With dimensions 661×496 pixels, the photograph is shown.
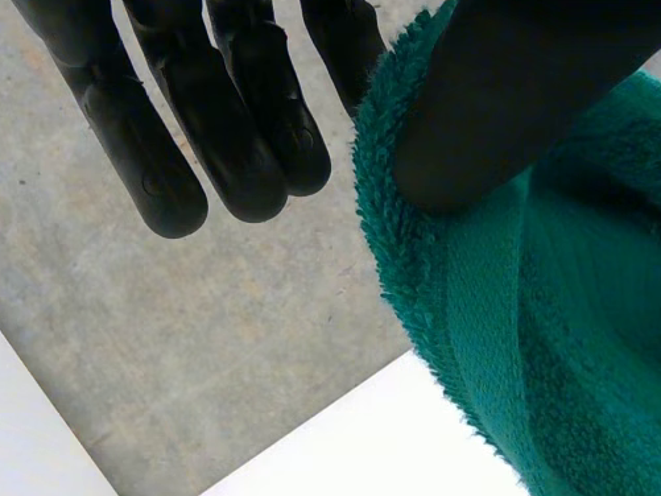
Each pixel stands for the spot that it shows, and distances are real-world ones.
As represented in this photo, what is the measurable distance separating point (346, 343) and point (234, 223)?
225mm

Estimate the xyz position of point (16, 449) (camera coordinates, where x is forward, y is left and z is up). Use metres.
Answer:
(0.558, 0.342, -0.220)

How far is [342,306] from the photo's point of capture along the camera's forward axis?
71.8cm

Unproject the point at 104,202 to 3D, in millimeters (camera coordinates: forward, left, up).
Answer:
(657, 292, 59)

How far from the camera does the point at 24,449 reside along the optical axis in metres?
0.57

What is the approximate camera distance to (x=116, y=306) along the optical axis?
2.194ft

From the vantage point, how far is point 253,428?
708 millimetres

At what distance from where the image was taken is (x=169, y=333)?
0.68 m

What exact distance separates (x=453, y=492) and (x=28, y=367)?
53.9 centimetres

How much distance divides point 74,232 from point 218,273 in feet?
0.63

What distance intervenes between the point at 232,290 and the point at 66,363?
9.15 inches

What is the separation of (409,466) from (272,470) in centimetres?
22.3

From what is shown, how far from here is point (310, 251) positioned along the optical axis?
70.6 cm

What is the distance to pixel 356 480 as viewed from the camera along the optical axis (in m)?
0.52

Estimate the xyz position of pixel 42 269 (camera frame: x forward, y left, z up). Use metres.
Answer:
(0.650, 0.369, -0.028)

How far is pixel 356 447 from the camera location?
0.58 m

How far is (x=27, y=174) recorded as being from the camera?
639 mm

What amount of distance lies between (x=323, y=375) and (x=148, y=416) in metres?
0.24
